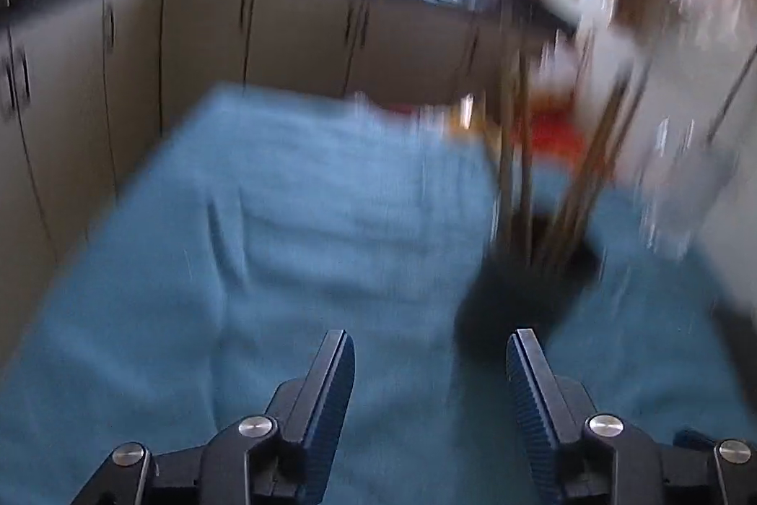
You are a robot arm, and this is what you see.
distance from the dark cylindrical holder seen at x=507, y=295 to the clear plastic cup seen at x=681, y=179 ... 369 millimeters.
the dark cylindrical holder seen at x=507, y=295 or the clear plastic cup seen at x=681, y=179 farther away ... The clear plastic cup.
